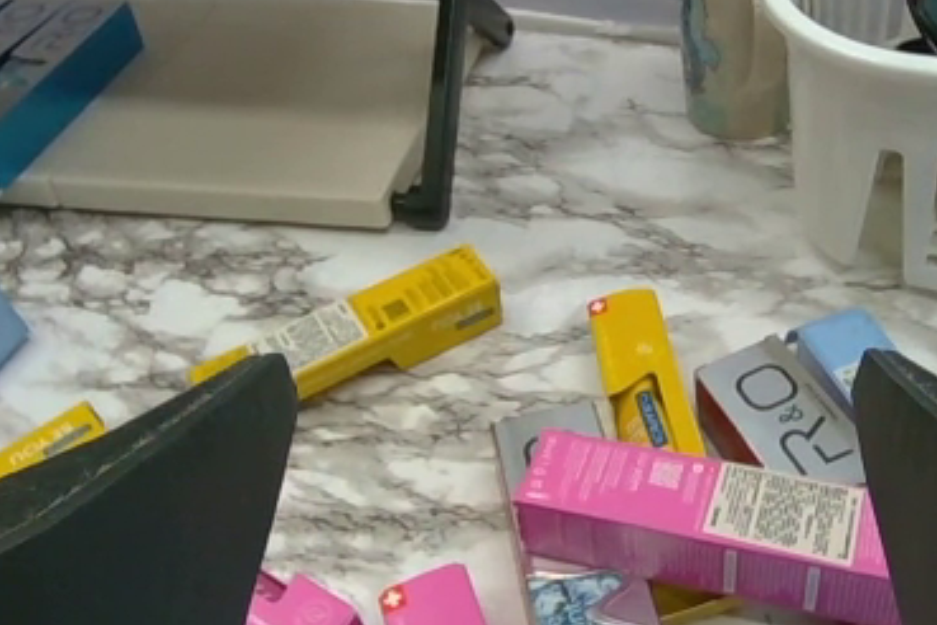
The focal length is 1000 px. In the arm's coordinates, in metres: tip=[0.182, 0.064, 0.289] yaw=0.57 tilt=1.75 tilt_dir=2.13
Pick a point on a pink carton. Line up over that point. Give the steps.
Pink carton: at (684, 519)
Spot straight below the gripper: below the image
Gap right in the image ≈ 0.022 m
Gap up in the image ≈ 0.116 m
Image right, in the arm's axes = (cos(yaw), sin(yaw)) = (cos(0.57), sin(0.57)) = (0.842, 0.540)
Image up, in the arm's axes = (-sin(yaw), cos(yaw)) = (-0.540, 0.842)
Move = gap right * image right + gap up * image up = 0.022 * (0.842, 0.540) + 0.116 * (-0.540, 0.842) = (-0.044, 0.110) m
Goal = tip + move = (0.182, 0.064) + (-0.044, 0.110) = (0.138, 0.174) m
Length of the move = sqrt((-0.044)^2 + 0.110^2) = 0.118 m
Lined up to begin with (within 0.02 m)? 0.118 >= 0.02, so no
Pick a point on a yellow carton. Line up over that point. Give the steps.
Yellow carton: at (440, 303)
Spot straight below the gripper: below the image
Gap right in the image ≈ -0.095 m
Gap up in the image ≈ 0.277 m
Image right, in the arm's axes = (cos(yaw), sin(yaw)) = (cos(0.57), sin(0.57)) = (0.842, 0.540)
Image up, in the arm's axes = (-sin(yaw), cos(yaw)) = (-0.540, 0.842)
Move = gap right * image right + gap up * image up = -0.095 * (0.842, 0.540) + 0.277 * (-0.540, 0.842) = (-0.230, 0.182) m
Goal = tip + move = (0.182, 0.064) + (-0.230, 0.182) = (-0.048, 0.246) m
Length of the move = sqrt((-0.230)^2 + 0.182^2) = 0.293 m
Lined up to begin with (within 0.02 m)? 0.293 >= 0.02, so no
